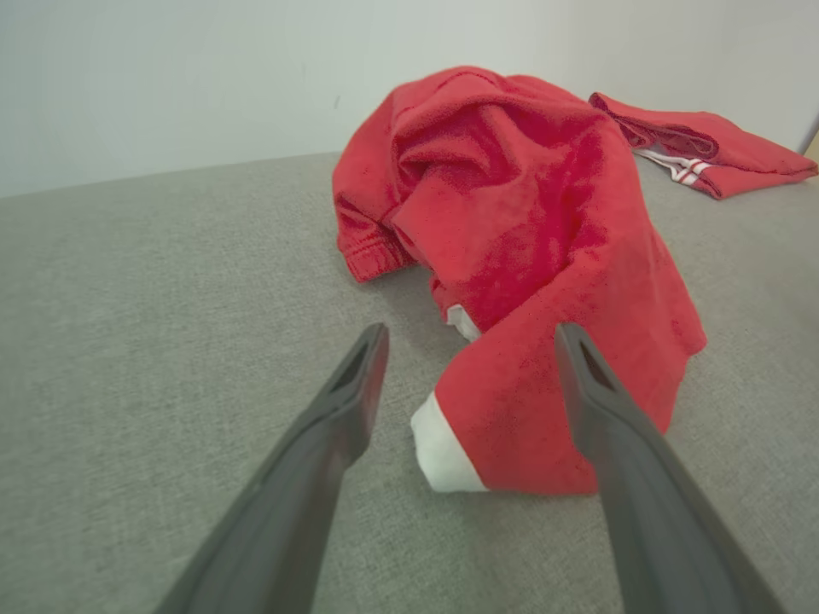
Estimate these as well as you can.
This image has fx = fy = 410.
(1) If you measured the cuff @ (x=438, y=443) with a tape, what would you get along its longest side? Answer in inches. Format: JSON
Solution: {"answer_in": 1.2}
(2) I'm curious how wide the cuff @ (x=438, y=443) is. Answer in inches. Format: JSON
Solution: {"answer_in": 0.6}
